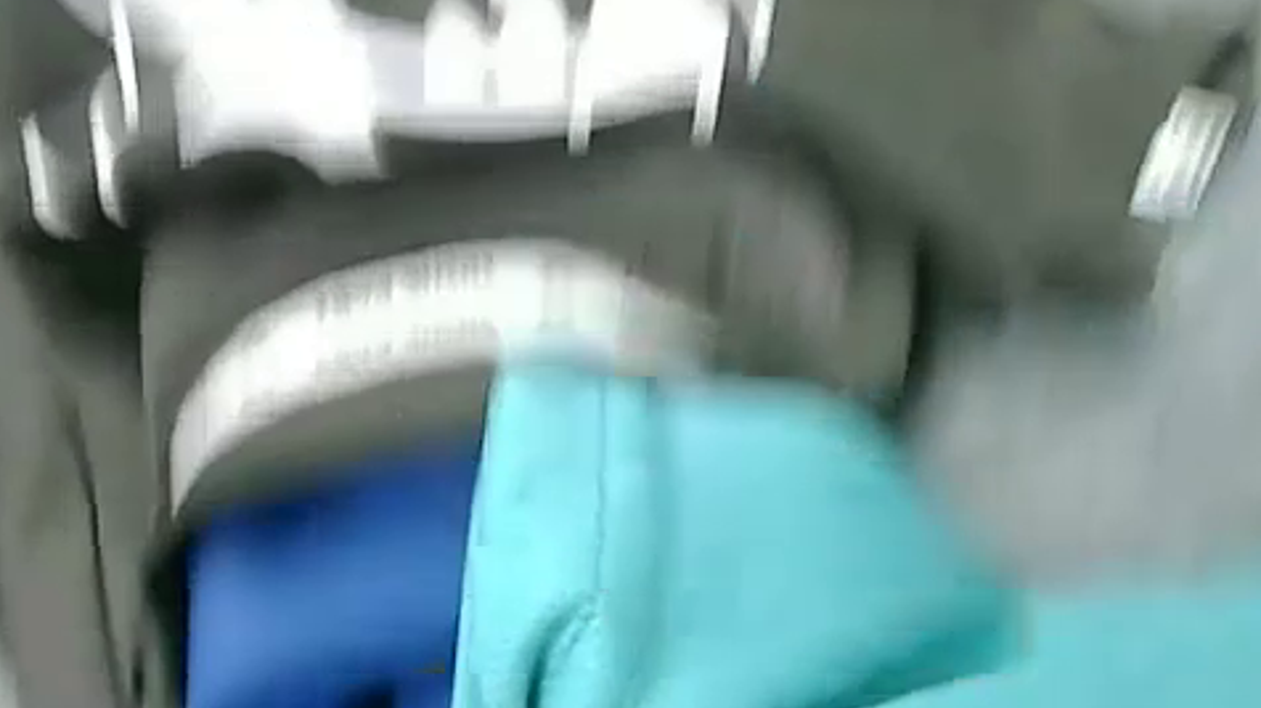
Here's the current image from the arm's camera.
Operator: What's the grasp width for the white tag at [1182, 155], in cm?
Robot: 1.5 cm
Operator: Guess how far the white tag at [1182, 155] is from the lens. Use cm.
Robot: 25.4 cm
